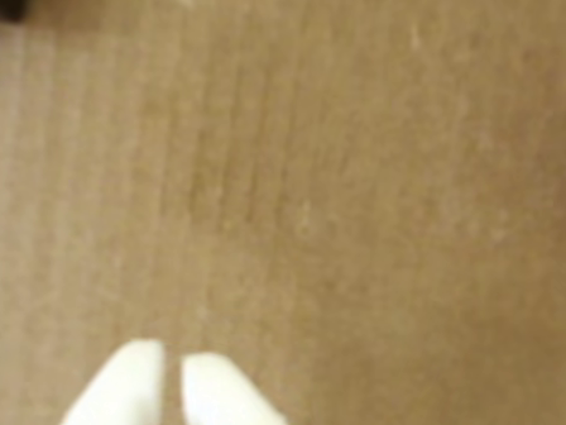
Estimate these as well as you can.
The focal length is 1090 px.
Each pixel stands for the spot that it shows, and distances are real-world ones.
- the spot at (340, 175) to the spot at (350, 55) straight line: 0.8 in
- spatial distance the spot at (369, 194) to the spot at (383, 421): 1.7 in
- range to the spot at (383, 421): 7.9 in
- the spot at (350, 55) range from camera: 7.5 in
- real distance the spot at (513, 386) to the spot at (144, 14): 3.8 in
